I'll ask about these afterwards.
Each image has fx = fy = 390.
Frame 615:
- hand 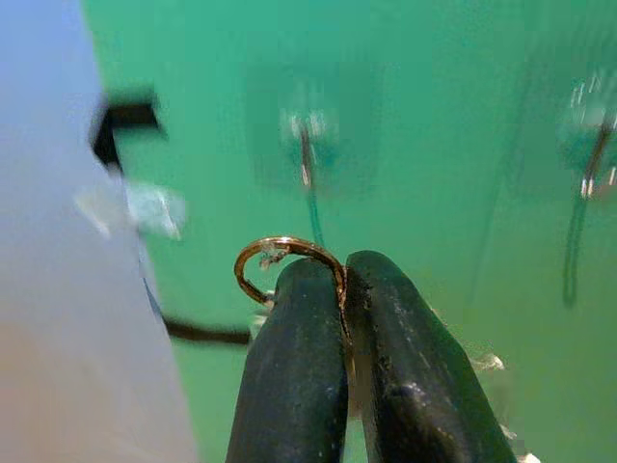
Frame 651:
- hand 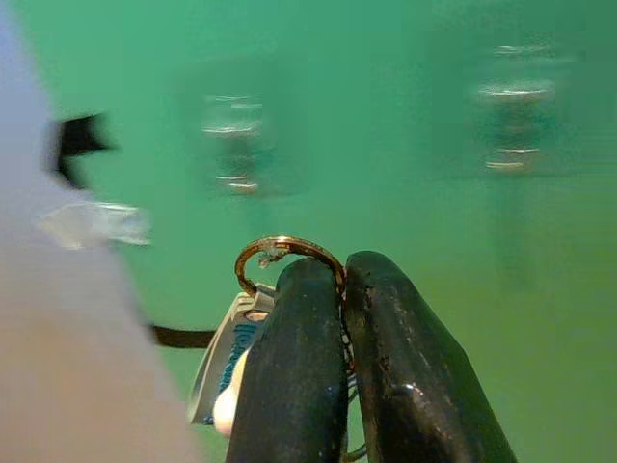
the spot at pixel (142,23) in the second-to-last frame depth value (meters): 0.157
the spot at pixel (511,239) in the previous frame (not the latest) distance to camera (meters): 0.158
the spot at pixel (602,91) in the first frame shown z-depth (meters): 0.127
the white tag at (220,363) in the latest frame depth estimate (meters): 0.099
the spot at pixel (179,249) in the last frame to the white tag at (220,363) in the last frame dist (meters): 0.115
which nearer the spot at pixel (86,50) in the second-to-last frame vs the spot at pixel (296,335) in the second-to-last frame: spot at pixel (296,335) in the second-to-last frame
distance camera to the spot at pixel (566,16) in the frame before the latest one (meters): 0.121
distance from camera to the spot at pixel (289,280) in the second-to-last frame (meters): 0.078
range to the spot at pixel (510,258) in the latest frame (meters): 0.160
